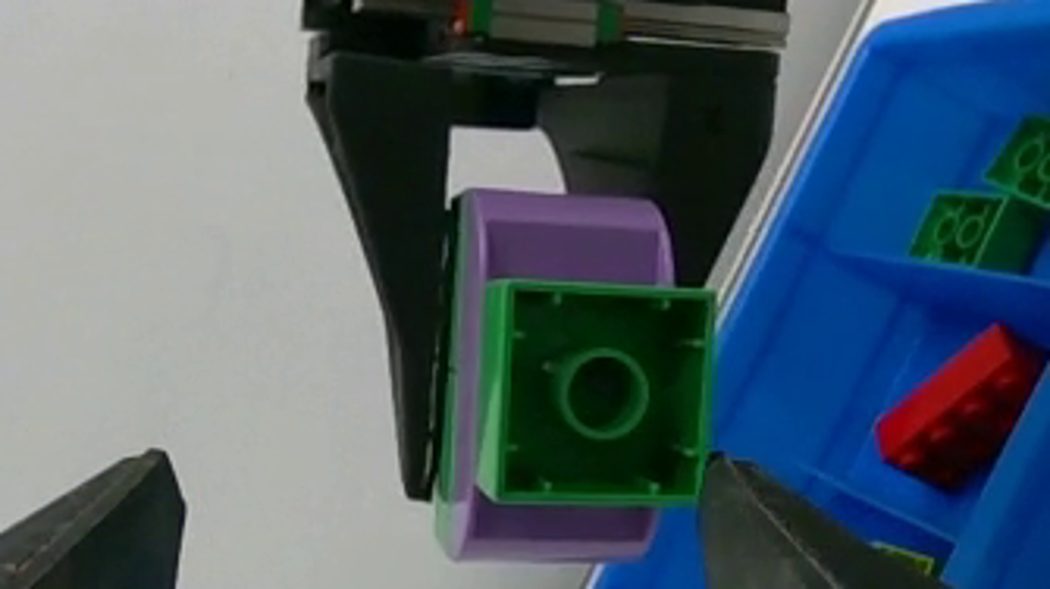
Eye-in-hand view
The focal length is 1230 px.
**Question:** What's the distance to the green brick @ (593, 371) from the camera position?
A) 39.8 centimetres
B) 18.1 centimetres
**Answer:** B

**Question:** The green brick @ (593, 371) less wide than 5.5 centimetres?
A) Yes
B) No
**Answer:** A

